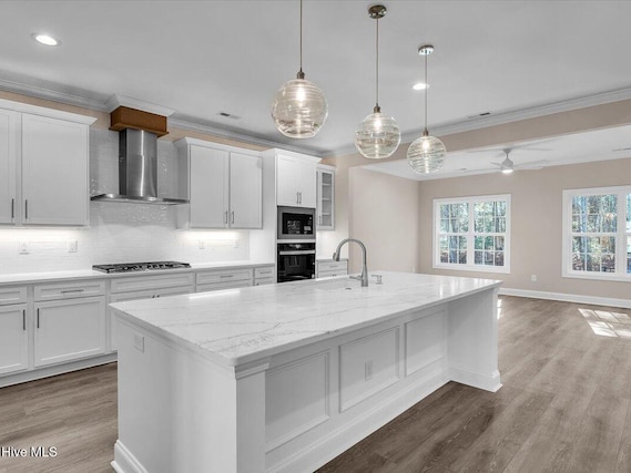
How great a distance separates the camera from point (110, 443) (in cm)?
224

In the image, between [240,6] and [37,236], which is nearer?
[240,6]

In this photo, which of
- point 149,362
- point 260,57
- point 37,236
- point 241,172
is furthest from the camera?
point 241,172

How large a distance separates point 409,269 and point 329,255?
9.68 feet

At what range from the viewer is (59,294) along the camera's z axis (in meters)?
3.30

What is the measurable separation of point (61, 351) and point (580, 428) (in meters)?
4.08

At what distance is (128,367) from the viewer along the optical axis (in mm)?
1887

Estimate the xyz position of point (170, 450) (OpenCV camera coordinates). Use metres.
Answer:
(-0.63, 0.92, 1.61)

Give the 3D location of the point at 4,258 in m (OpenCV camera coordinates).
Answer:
(-2.90, 0.21, 3.47)

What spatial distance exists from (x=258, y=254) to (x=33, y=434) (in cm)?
324

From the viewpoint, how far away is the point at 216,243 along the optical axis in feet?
16.6

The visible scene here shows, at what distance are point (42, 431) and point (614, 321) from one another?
671 centimetres

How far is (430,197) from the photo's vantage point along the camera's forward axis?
8.75 meters

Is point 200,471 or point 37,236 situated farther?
point 37,236

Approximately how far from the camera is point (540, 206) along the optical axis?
23.6 ft

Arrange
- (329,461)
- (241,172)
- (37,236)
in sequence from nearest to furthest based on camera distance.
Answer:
(329,461)
(37,236)
(241,172)

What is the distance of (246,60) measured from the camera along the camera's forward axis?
10.2 ft

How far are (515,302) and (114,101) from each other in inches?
269

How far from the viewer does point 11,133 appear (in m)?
3.22

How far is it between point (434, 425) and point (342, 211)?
13.7 ft

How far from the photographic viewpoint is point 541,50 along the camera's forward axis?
2.93m

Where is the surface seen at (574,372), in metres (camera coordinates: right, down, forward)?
(2.36, 1.24, 3.45)

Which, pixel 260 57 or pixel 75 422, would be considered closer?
pixel 75 422
